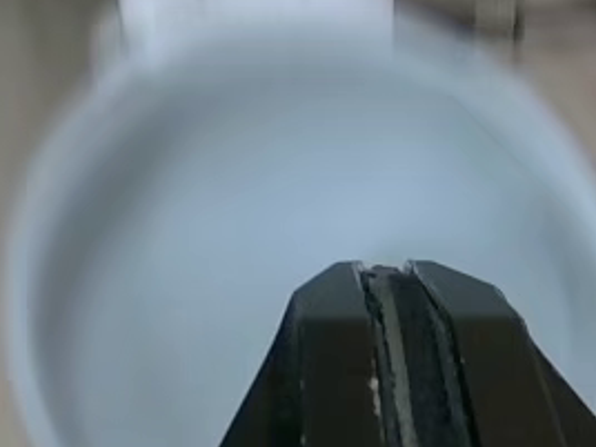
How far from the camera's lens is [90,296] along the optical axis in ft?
0.354

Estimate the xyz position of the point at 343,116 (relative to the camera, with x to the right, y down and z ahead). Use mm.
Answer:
(6, -15, 119)

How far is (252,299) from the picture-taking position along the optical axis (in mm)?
111

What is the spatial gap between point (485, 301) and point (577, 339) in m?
0.039

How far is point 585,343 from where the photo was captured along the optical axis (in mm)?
110

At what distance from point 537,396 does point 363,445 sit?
0.015 metres

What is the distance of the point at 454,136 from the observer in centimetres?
11.7

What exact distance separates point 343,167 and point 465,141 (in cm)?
1.7

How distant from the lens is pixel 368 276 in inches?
3.32

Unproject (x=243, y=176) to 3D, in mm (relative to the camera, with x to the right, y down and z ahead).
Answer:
(-7, -6, 116)

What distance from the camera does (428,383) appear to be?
0.224 feet

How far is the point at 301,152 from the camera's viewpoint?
0.388 ft

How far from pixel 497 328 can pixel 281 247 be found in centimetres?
4.5

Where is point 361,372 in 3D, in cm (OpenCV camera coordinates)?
(0.5, 1.2, 6.9)

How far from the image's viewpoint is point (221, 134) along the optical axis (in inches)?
4.59

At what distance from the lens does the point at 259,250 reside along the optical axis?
0.113 meters
